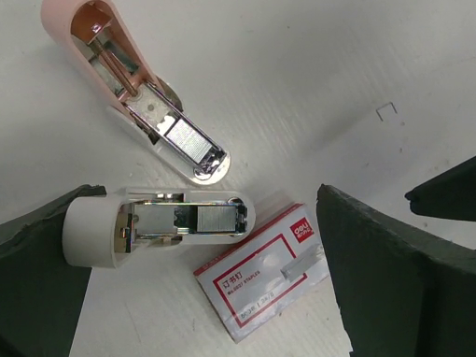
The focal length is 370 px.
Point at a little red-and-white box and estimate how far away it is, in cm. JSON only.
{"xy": [244, 283], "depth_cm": 17.8}
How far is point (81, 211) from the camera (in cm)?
11.3
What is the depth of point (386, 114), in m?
0.221
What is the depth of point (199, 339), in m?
0.184
